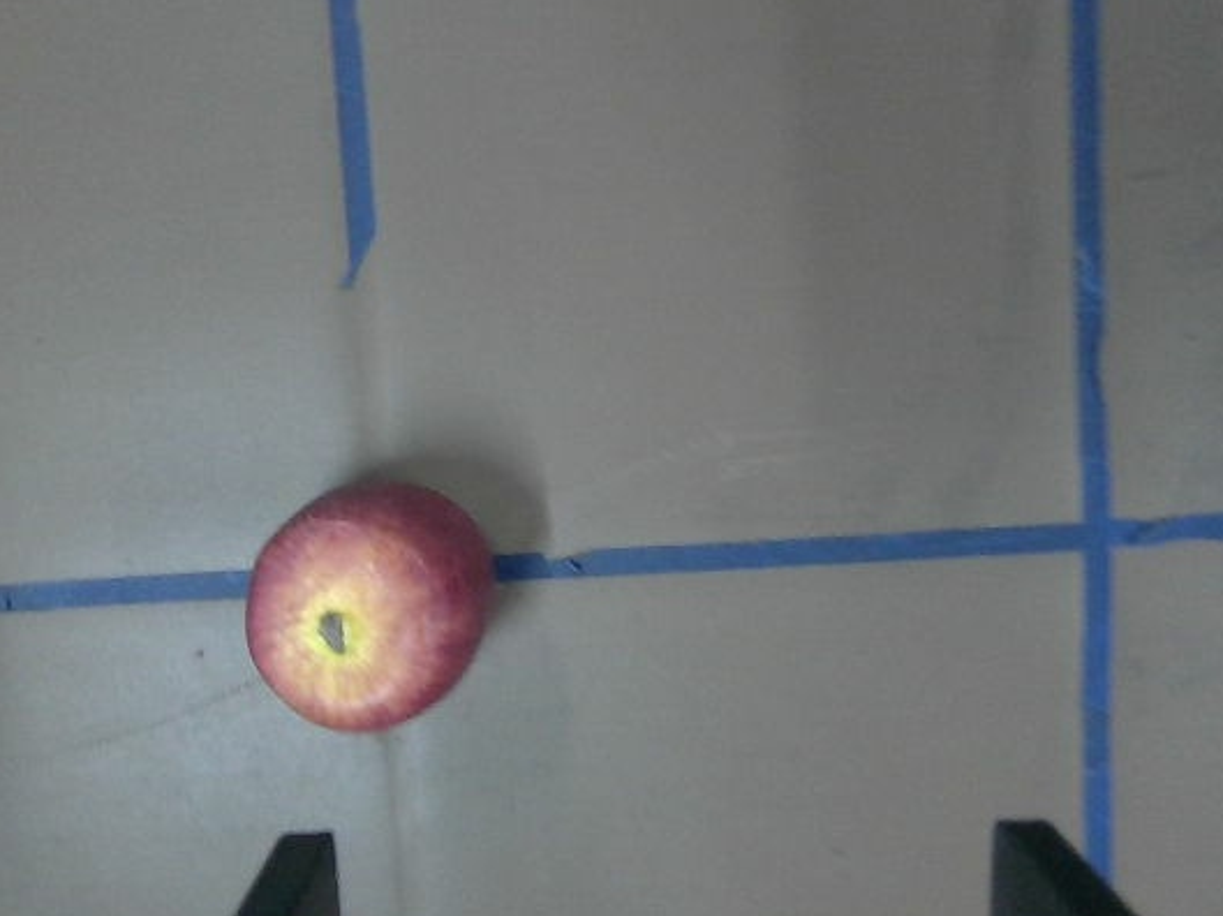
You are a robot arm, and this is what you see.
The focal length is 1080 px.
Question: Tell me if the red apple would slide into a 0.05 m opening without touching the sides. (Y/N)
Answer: N.

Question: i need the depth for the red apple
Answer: Depth: 0.316 m.

